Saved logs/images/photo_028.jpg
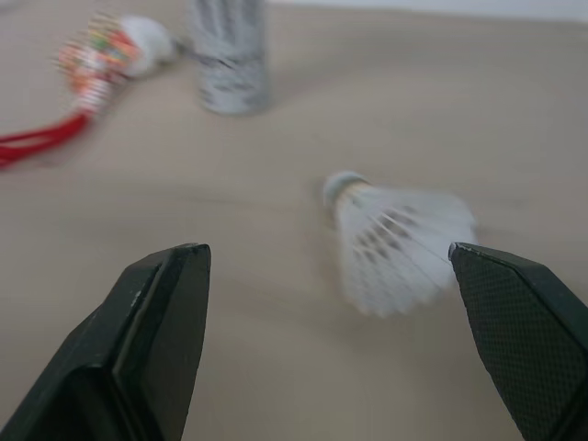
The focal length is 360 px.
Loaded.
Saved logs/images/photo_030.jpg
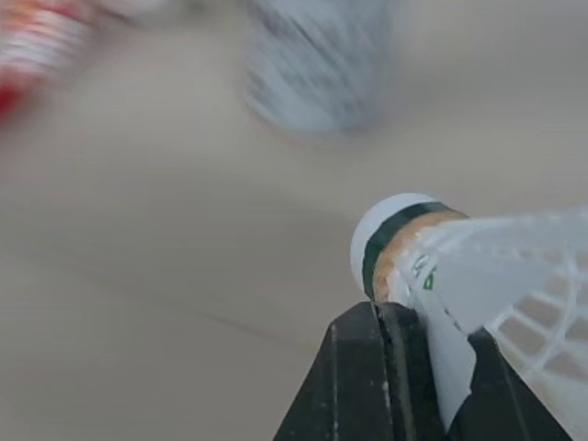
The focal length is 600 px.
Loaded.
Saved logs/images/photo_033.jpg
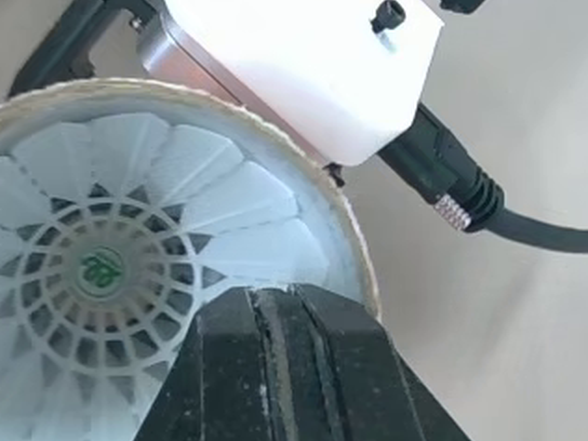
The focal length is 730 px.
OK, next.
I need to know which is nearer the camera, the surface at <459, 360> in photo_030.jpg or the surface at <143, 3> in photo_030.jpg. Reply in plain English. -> That would be the surface at <459, 360> in photo_030.jpg.
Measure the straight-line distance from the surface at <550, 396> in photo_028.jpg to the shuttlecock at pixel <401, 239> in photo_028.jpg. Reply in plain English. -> Straight line: 11.4 cm.
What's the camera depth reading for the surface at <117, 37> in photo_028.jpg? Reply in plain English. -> Estimated at 31.3 cm.
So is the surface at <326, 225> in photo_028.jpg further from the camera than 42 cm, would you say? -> nope
